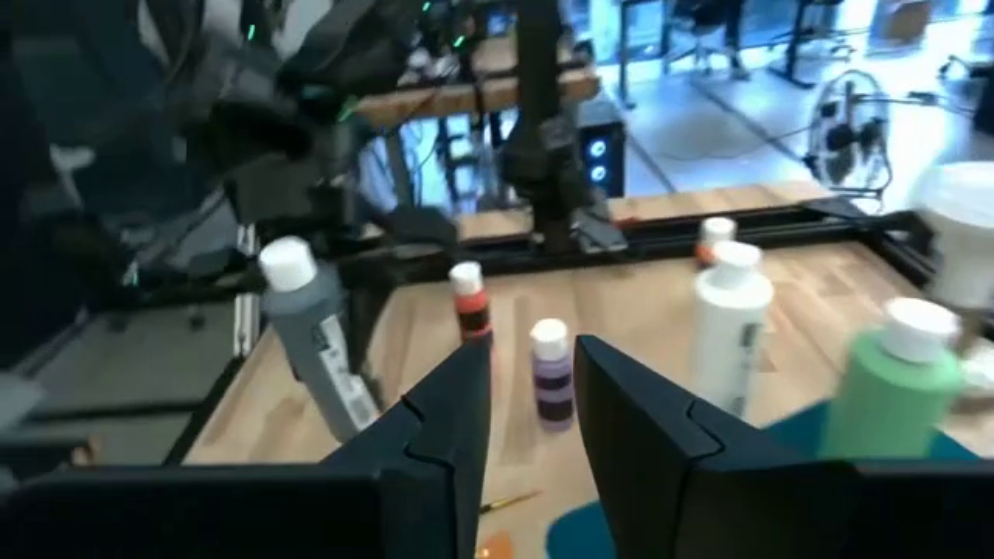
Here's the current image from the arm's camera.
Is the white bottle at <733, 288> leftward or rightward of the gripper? Right.
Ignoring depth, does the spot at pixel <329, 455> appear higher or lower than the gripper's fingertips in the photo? Lower.
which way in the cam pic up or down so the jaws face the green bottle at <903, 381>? Down.
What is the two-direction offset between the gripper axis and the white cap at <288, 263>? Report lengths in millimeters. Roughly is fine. Left: 136 mm, then down: 46 mm.
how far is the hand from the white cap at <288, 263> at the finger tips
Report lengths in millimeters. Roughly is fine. Around 241 mm.
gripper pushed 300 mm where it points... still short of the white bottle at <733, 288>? No.
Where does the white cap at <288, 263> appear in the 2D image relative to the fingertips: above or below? Above.
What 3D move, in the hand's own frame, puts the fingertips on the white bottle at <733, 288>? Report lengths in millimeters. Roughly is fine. Right: 147 mm, then down: 70 mm, then forward: 213 mm.
